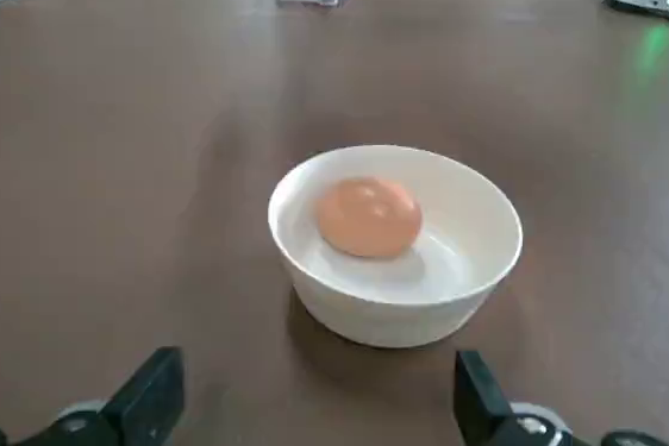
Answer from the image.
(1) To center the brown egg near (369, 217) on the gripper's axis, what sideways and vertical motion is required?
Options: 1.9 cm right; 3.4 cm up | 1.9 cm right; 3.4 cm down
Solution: 1.9 cm right; 3.4 cm up
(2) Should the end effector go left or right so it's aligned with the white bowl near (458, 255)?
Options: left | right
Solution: right
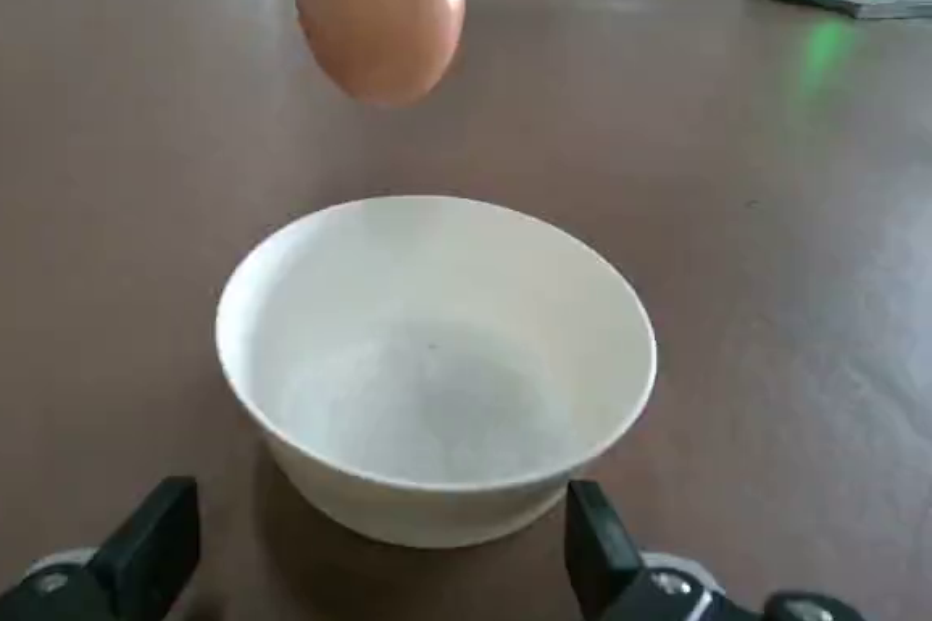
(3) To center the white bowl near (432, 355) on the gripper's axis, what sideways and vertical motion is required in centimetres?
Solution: 1.2 cm right; 1.7 cm up
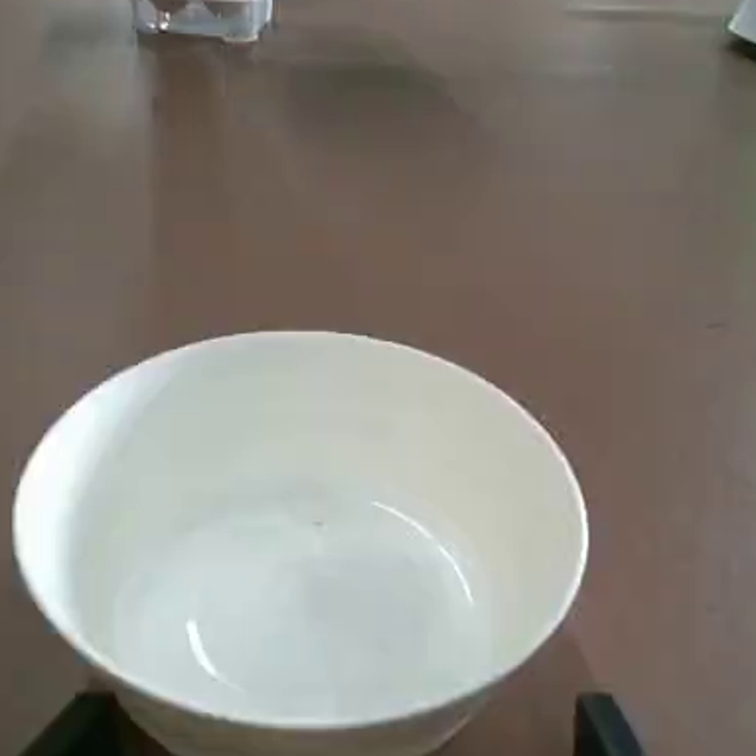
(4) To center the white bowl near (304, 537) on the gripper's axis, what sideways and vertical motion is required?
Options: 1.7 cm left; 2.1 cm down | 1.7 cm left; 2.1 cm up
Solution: 1.7 cm left; 2.1 cm up
